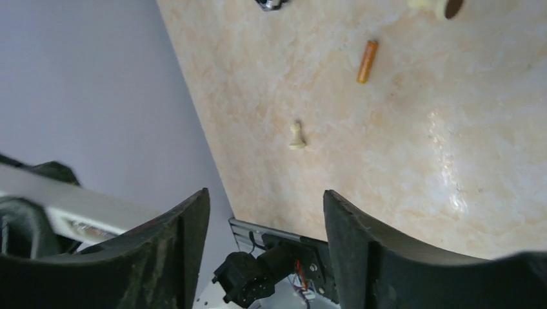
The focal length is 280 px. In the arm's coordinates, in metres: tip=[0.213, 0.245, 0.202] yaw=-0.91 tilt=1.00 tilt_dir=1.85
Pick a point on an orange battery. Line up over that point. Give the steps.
Orange battery: at (373, 44)
Where the gripper would land: (446, 115)
Offset right in the image ≈ -0.084 m
Offset up in the image ≈ 0.047 m
Image right, in the arm's axes = (cos(yaw), sin(yaw)) = (cos(-0.91), sin(-0.91)) = (0.614, -0.790)
Image up, in the arm's axes = (-sin(yaw), cos(yaw)) = (0.790, 0.614)
Move = offset right * image right + offset up * image up = -0.084 * (0.614, -0.790) + 0.047 * (0.790, 0.614) = (-0.014, 0.095) m
Goal = tip + move = (0.213, 0.245) + (-0.014, 0.095) = (0.199, 0.340) m
Length of the move = sqrt((-0.014)^2 + 0.095^2) = 0.096 m
Lined up to begin with (within 0.02 m)? 0.096 >= 0.02, so no
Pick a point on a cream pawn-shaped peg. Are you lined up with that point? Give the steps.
Cream pawn-shaped peg: at (297, 144)
Where the gripper would land: (446, 115)
Offset right in the image ≈ -0.178 m
Offset up in the image ≈ -0.105 m
Image right, in the arm's axes = (cos(yaw), sin(yaw)) = (cos(-0.91), sin(-0.91)) = (0.614, -0.790)
Image up, in the arm's axes = (-sin(yaw), cos(yaw)) = (0.790, 0.614)
Move = offset right * image right + offset up * image up = -0.178 * (0.614, -0.790) + (-0.105) * (0.790, 0.614) = (-0.192, 0.076) m
Goal = tip + move = (0.213, 0.245) + (-0.192, 0.076) = (0.021, 0.321) m
Length of the move = sqrt((-0.192)^2 + 0.076^2) = 0.206 m
Lined up (within 0.02 m)? 0.206 >= 0.02, so no
